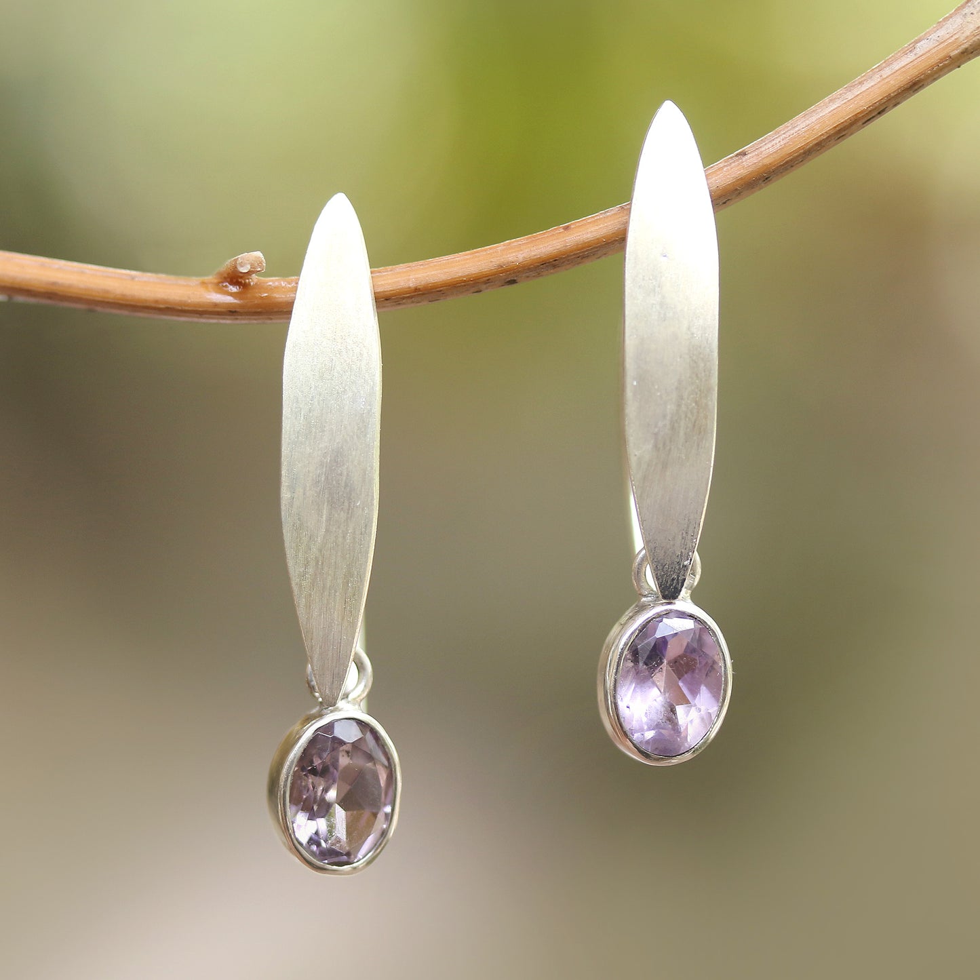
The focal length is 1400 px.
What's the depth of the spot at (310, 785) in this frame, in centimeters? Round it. It's about 8 cm away.
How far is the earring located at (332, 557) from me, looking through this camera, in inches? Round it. I'd estimate 3 in.
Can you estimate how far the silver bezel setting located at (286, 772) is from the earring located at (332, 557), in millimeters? Roughly 13 mm.
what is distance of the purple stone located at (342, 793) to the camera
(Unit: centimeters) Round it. The purple stone located at (342, 793) sits about 8 cm away.
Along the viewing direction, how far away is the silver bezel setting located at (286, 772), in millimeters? 83 mm or so.
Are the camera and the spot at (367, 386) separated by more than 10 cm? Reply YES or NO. NO
